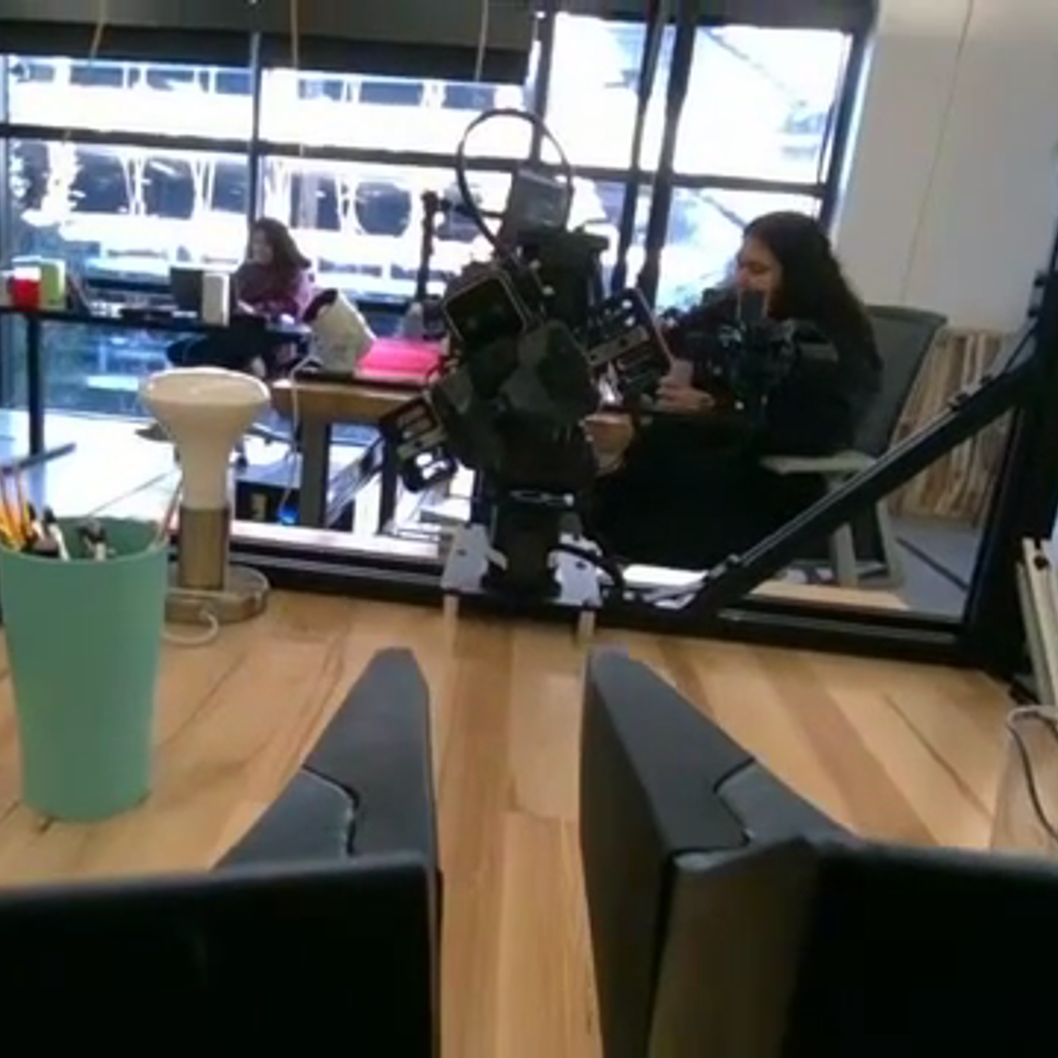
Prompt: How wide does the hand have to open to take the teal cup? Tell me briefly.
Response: Maybe 64 millimeters.

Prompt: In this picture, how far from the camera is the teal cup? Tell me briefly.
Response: Maybe 417 millimeters.

